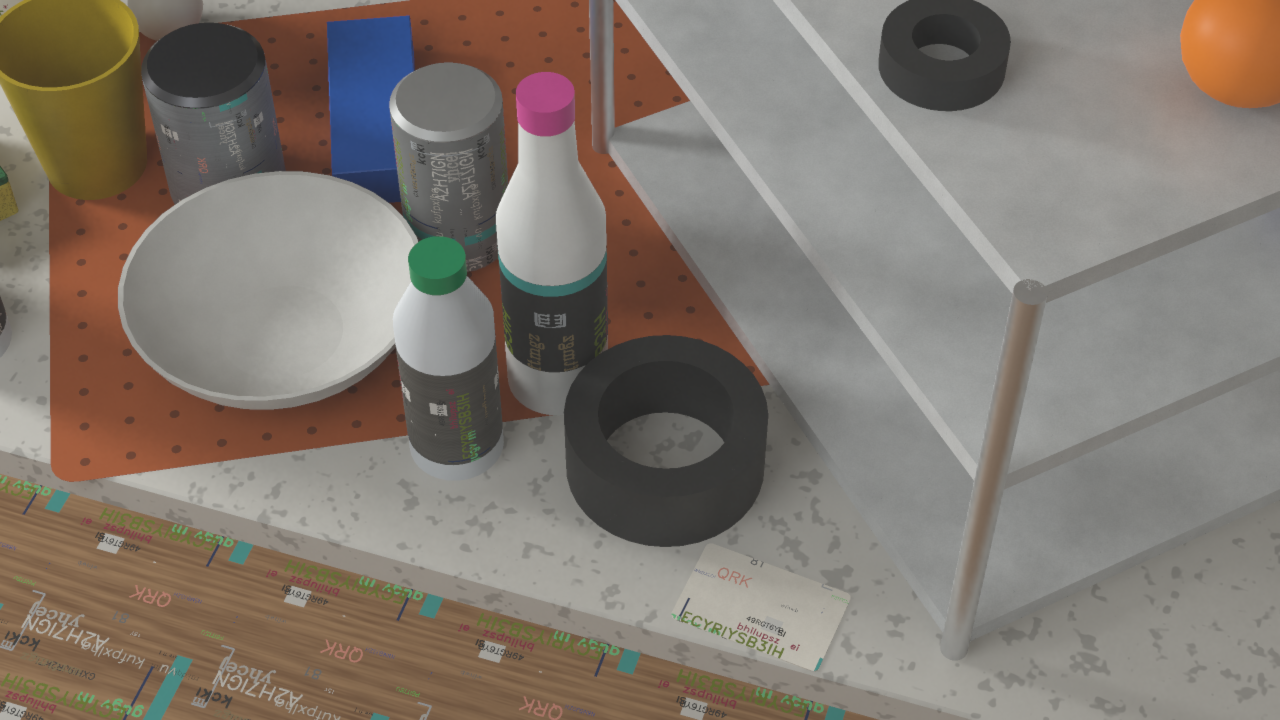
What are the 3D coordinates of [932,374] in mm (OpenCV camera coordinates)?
(147, 7, 1085)

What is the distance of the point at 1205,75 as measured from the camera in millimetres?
982

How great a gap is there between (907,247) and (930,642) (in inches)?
8.43

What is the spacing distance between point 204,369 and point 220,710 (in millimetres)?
1015

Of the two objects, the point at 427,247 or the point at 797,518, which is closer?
the point at 427,247

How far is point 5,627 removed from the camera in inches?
89.37

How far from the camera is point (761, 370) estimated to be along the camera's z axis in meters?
1.280

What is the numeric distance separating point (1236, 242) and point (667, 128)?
400 mm

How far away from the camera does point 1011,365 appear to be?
0.963 metres

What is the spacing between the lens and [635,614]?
1.175m

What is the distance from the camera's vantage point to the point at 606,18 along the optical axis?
1308mm

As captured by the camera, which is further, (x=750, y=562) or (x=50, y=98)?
(x=50, y=98)

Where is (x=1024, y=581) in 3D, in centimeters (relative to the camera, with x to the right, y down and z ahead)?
(20.9, 12.1, 117.3)

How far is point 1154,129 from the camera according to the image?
99.7 centimetres

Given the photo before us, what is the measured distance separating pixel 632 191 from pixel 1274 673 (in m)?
0.494

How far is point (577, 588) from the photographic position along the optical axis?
1.185 meters

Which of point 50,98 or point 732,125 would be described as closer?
point 732,125
